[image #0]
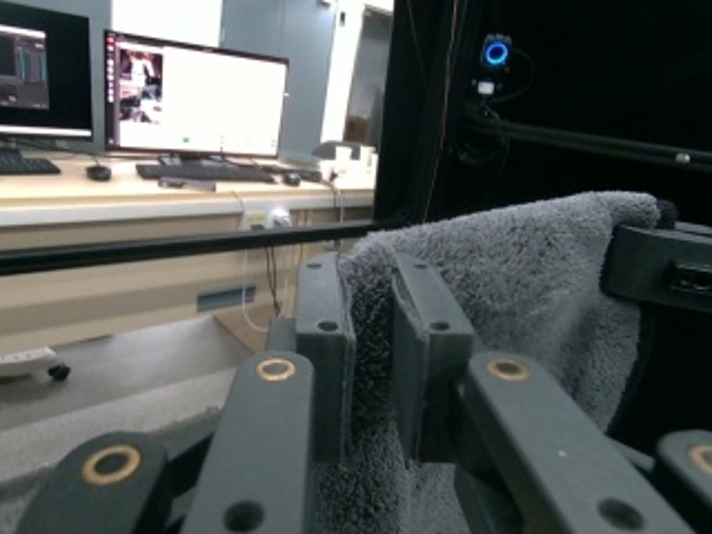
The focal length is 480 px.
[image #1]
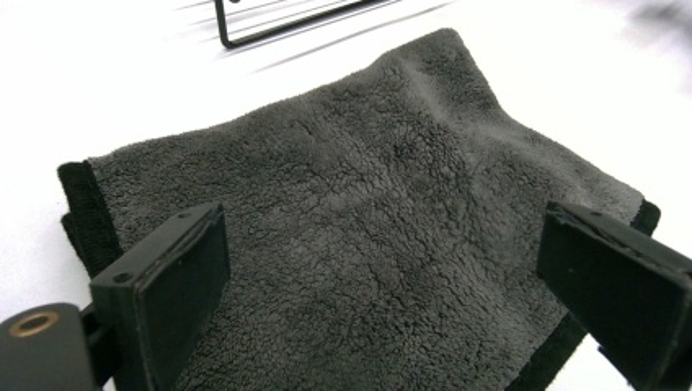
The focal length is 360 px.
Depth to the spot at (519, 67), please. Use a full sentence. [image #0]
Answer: In camera coordinates, the spot at (519, 67) has a depth of 4.5ft.
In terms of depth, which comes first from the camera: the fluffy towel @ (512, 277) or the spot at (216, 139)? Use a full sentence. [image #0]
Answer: Of the fluffy towel @ (512, 277) and the spot at (216, 139), the camera is closer to the fluffy towel @ (512, 277).
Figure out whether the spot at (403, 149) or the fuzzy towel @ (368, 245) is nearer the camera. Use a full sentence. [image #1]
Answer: Between the fuzzy towel @ (368, 245) and the spot at (403, 149), the one that comes first in depth is the fuzzy towel @ (368, 245).
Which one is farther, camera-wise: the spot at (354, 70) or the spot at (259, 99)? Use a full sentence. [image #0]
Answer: In terms of distance to the camera, between the spot at (354, 70) and the spot at (259, 99) the larger belongs to the spot at (354, 70).
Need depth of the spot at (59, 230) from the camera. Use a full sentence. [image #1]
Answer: The image puts the spot at (59, 230) at a depth of 0.4ft.
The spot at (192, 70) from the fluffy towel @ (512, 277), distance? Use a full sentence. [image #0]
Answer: In the real scene, the spot at (192, 70) and the fluffy towel @ (512, 277) are separated by 5.4ft, point to point.
